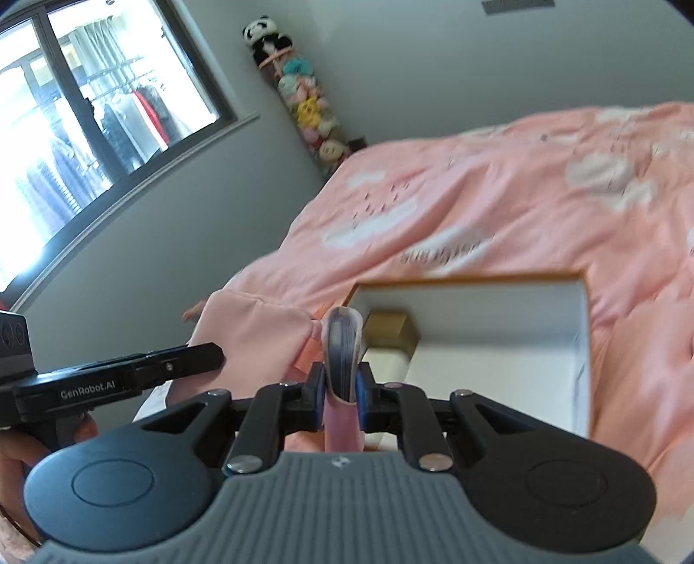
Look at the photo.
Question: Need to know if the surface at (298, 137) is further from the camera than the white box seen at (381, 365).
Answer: Yes

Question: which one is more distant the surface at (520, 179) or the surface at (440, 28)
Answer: surface at (440, 28)

